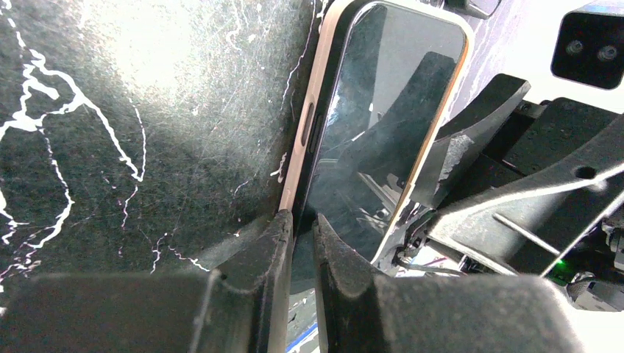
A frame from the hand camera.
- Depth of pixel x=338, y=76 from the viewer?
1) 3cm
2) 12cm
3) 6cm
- 2
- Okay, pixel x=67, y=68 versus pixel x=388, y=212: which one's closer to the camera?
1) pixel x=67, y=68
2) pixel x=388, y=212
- 1
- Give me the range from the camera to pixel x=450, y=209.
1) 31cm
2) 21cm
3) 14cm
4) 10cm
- 3
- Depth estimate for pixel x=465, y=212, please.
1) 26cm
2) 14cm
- 2
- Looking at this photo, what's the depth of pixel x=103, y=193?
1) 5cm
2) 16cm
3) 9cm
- 3
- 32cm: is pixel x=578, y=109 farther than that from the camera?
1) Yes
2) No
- 2
